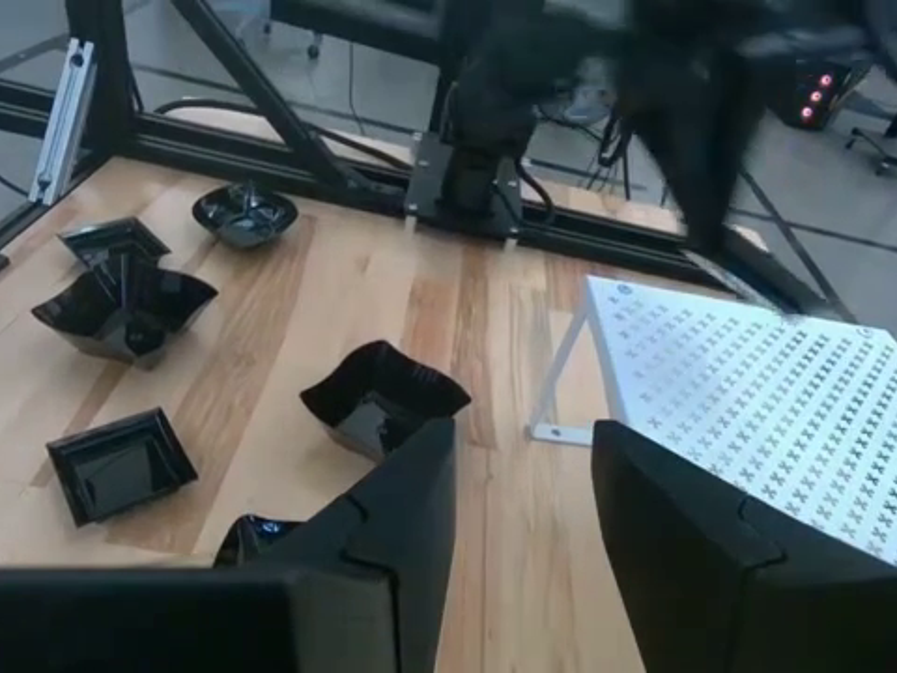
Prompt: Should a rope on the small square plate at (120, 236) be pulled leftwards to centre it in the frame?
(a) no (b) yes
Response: (a)

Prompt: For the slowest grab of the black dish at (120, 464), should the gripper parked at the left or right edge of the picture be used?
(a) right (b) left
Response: (a)

